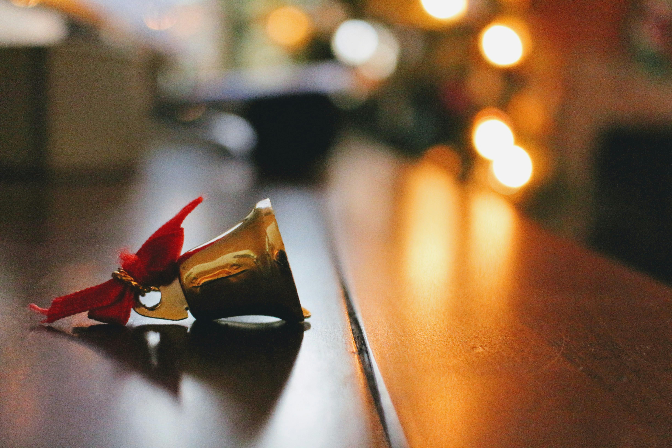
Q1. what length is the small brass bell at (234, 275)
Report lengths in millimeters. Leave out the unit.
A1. 40

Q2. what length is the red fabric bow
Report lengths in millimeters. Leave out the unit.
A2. 50

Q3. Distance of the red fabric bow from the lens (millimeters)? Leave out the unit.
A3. 218

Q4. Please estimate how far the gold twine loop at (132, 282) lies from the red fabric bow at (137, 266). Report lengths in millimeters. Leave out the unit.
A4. 4

